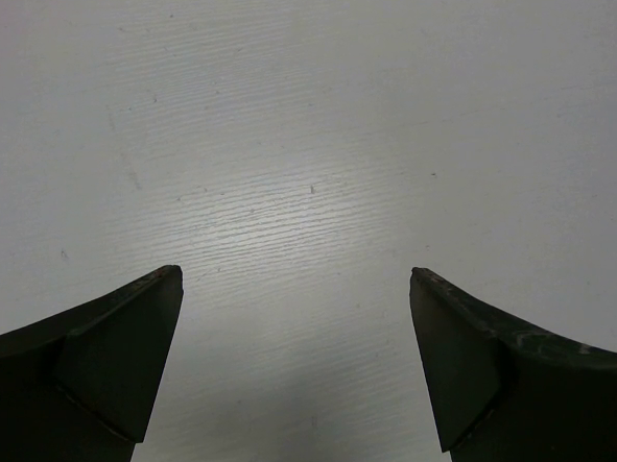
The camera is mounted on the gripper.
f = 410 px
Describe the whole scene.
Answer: The camera looks at a plain, pale grey-white surface with a faint wood-grain texture and a few small dark specks and marks. Two black gripper fingers reach in from the lower left and lower right corners. Nothing is resting on the surface or held between the fingers.
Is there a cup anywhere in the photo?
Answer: No, there is no cup.
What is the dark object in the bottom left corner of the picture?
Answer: It appears to be one of the gripper's black fingers.
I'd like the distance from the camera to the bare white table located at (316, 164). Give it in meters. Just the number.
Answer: 0.288
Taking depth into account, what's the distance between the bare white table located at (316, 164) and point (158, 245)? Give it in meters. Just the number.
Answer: 0.120
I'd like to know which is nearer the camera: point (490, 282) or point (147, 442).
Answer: point (147, 442)
